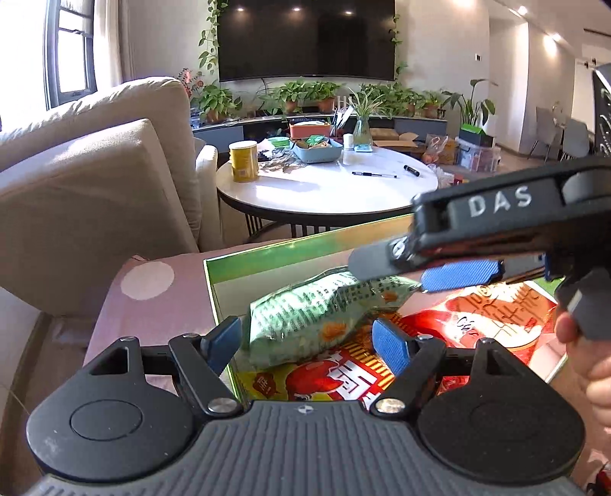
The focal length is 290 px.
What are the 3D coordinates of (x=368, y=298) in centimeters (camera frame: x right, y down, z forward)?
(4.4, 3.0, 19.3)

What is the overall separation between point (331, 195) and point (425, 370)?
2.253ft

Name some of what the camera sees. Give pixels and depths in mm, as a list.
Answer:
- TV [306, 38]: 1887 mm

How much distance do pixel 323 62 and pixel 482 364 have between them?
2597 millimetres

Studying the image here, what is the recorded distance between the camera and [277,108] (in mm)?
2082

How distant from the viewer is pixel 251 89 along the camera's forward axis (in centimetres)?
207.2

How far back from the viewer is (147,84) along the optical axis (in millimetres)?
351

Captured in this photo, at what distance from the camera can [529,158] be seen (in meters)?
3.172

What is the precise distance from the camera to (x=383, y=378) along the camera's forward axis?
157mm

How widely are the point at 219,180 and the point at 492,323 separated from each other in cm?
86.1

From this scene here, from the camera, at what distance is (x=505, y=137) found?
3.178m

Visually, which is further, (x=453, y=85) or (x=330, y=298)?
(x=453, y=85)

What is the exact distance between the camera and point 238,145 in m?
0.793

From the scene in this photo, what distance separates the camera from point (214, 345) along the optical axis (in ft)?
0.340

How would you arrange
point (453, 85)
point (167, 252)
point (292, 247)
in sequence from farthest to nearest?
1. point (453, 85)
2. point (167, 252)
3. point (292, 247)

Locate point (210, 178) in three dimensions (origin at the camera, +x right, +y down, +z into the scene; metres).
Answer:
(-0.261, -0.212, 0.742)

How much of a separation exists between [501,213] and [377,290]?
130 mm

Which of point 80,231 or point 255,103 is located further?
point 255,103
